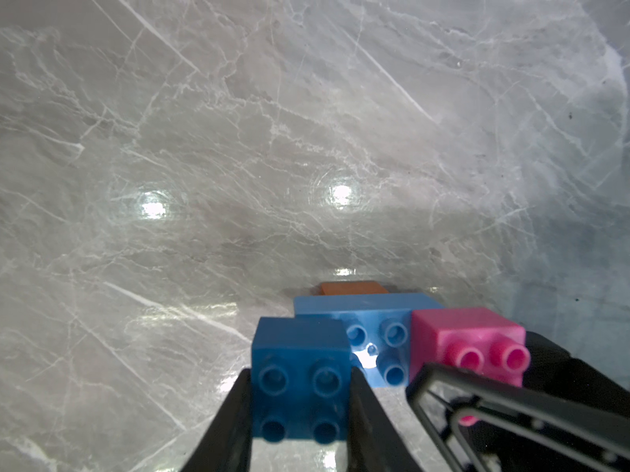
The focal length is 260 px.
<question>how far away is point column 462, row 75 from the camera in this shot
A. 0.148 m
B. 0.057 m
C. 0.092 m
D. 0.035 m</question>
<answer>A</answer>
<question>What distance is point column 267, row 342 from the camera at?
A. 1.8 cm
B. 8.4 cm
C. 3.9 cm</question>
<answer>B</answer>
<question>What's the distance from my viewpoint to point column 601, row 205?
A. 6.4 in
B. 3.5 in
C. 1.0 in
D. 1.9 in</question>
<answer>A</answer>
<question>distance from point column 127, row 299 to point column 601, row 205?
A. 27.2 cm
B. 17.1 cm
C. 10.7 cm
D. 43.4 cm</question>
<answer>A</answer>
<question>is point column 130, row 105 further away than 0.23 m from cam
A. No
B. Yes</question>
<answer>A</answer>
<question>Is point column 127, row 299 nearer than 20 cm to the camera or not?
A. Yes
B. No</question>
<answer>A</answer>
